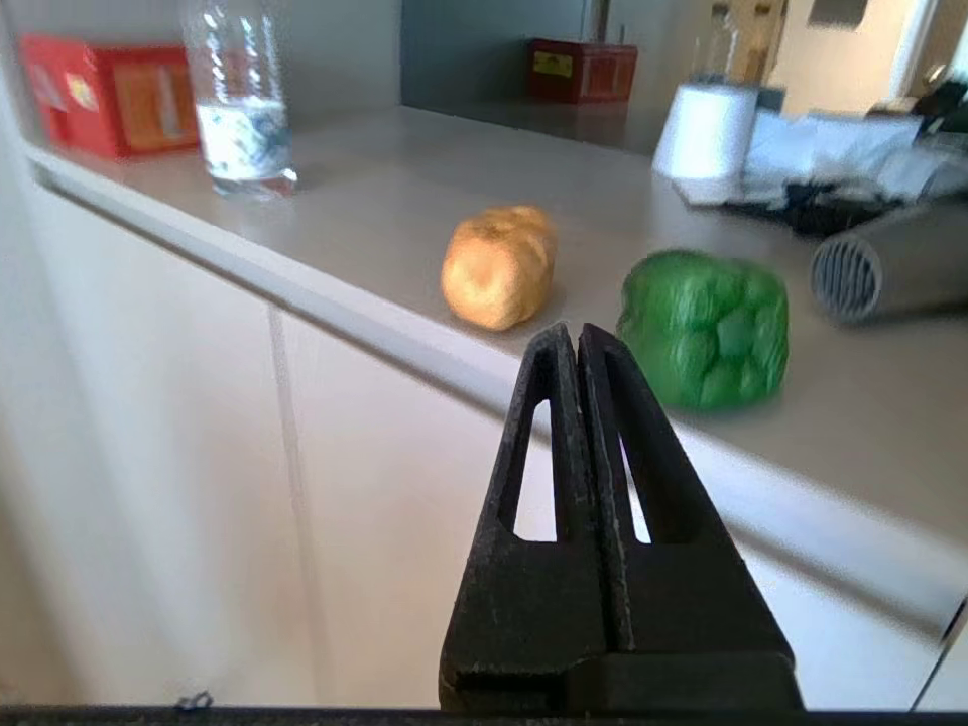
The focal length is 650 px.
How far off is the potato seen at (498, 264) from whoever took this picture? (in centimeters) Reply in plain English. It's 36 cm away.
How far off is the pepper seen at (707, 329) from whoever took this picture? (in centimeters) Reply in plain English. It's 28 cm away.
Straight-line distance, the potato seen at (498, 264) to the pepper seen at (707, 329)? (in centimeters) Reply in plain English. Looks like 12 cm.
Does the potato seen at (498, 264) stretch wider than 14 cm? No
